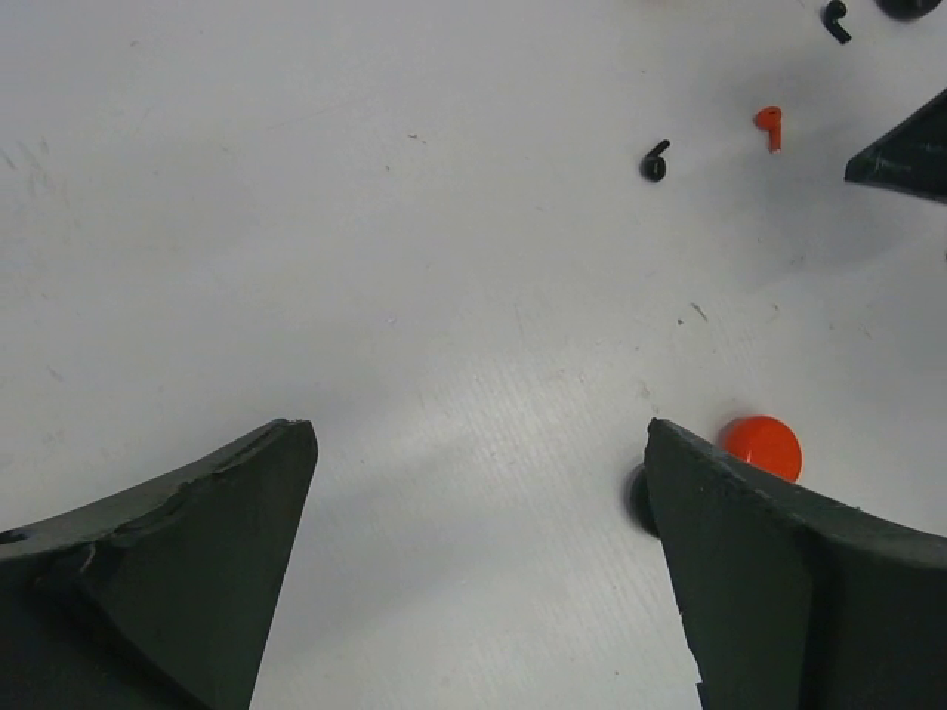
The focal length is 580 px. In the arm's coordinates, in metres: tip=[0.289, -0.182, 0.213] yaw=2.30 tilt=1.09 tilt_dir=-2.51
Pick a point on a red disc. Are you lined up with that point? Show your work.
Red disc: pixel (764, 443)
Spot straight below the gripper: (417, 457)
Offset right in the picture ~ 0.209 m
Offset up in the picture ~ 0.009 m
Picture right, in the arm's axes = (cos(yaw), sin(yaw)) = (cos(2.30), sin(2.30)) = (-0.666, 0.746)
Picture up, in the arm's axes = (-sin(yaw), cos(yaw)) = (-0.746, -0.666)
Move = offset right * picture right + offset up * picture up = 0.209 * (-0.666, 0.746) + 0.009 * (-0.746, -0.666) = (-0.146, 0.150) m
Target = tip + move = (0.289, -0.182) + (-0.146, 0.150) = (0.143, -0.032) m
Length of the move = sqrt((-0.146)**2 + 0.150**2) = 0.209 m
Lined up (within 0.02 m)? 0.209 >= 0.02, so no
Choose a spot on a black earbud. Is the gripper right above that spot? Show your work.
Black earbud: pixel (653, 166)
Spot straight below the gripper: (417, 457)
Offset right in the picture ~ 0.150 m
Offset up in the picture ~ 0.190 m
Picture right, in the arm's axes = (cos(yaw), sin(yaw)) = (cos(2.30), sin(2.30)) = (-0.666, 0.746)
Picture up, in the arm's axes = (-sin(yaw), cos(yaw)) = (-0.746, -0.666)
Move = offset right * picture right + offset up * picture up = 0.150 * (-0.666, 0.746) + 0.190 * (-0.746, -0.666) = (-0.242, -0.015) m
Target = tip + move = (0.289, -0.182) + (-0.242, -0.015) = (0.047, -0.197) m
Length of the move = sqrt((-0.242)**2 + (-0.015)**2) = 0.242 m
Lined up (within 0.02 m)? 0.242 >= 0.02, so no
